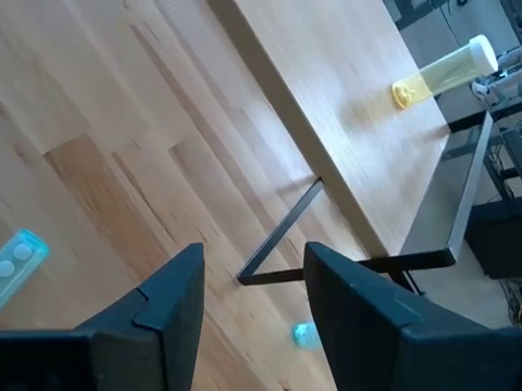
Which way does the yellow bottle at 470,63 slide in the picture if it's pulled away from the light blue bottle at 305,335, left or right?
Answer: Right
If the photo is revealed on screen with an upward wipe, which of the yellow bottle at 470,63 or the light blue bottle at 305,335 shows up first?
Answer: The light blue bottle
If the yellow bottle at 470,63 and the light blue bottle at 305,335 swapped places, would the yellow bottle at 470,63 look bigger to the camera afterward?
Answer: No
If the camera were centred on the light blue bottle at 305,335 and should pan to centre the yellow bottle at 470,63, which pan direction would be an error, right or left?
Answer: Left
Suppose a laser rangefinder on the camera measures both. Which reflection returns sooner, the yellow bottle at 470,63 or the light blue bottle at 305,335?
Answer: The yellow bottle
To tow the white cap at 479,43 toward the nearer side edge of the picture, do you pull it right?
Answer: Yes
